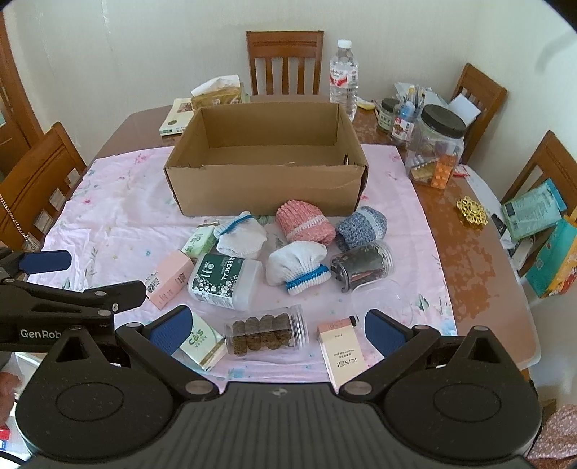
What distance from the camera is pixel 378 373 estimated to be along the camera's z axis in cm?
6.2

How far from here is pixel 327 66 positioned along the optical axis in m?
1.183

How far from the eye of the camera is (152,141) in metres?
0.606

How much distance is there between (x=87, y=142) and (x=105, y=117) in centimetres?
31.2

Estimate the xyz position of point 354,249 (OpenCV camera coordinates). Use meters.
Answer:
(0.100, 0.003, 0.346)

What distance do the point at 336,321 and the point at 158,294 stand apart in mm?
232

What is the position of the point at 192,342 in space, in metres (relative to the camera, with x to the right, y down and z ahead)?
(-0.103, 0.113, 0.294)

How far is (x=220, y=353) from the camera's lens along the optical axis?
29.0 centimetres

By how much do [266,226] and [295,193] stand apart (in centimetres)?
7.4

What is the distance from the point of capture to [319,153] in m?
0.534

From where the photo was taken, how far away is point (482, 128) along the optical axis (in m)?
0.948

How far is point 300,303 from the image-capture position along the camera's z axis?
1.128 ft

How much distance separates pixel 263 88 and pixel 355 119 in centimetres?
85.8

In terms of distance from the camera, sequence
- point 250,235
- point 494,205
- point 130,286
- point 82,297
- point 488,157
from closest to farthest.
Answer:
point 82,297 → point 130,286 → point 250,235 → point 494,205 → point 488,157

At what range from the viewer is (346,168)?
1.130 ft

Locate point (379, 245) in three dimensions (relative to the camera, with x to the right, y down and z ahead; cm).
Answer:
(13.4, -0.3, 34.3)

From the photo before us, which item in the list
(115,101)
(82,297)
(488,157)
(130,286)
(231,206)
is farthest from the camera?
(115,101)

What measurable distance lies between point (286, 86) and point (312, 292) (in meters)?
1.285

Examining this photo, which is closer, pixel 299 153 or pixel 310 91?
pixel 299 153

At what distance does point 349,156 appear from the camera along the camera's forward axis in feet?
1.431

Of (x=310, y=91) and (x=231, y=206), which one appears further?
(x=310, y=91)

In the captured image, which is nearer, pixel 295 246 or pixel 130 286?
pixel 130 286

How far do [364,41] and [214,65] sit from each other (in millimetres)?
812
